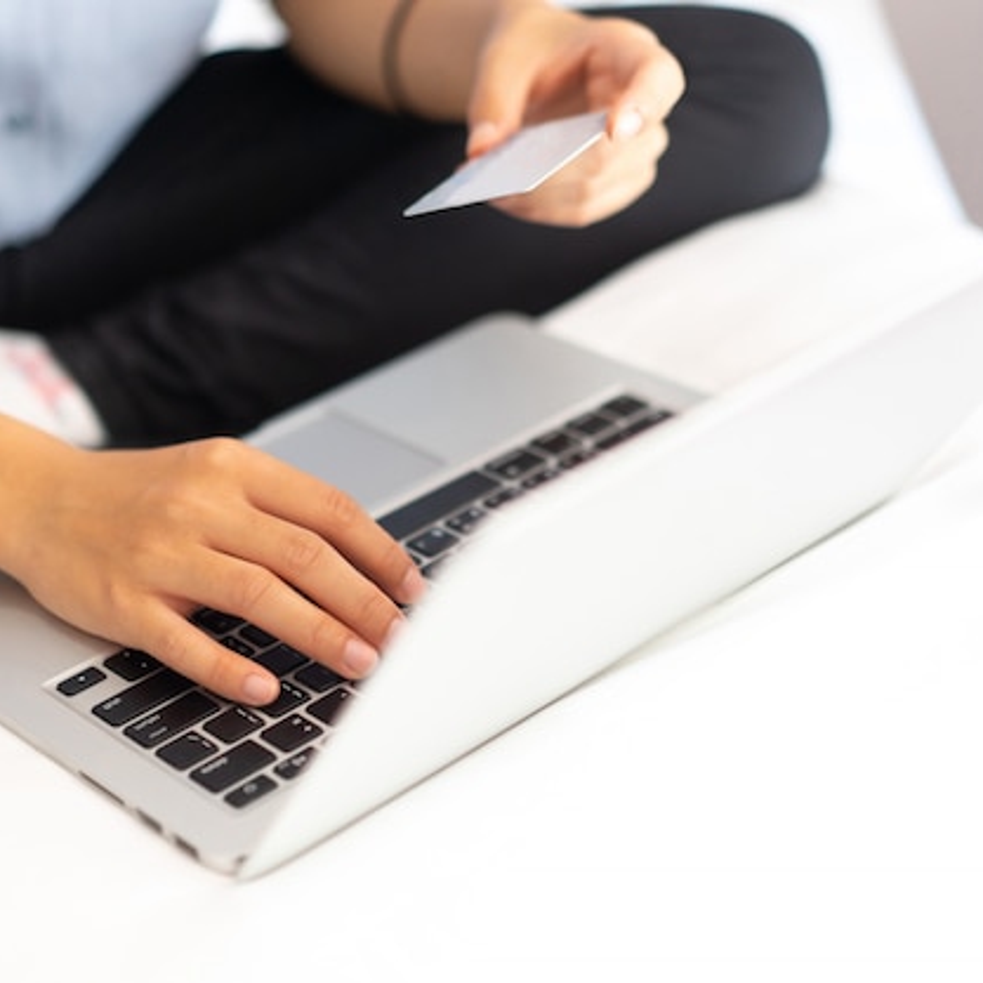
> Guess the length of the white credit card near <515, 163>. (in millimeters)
74 mm, roughly.
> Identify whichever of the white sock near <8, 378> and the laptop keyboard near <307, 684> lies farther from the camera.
That's the white sock.
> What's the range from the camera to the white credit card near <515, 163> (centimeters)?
Around 87.3 cm.
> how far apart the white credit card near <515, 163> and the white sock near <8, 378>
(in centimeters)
Just about 29.3 cm.
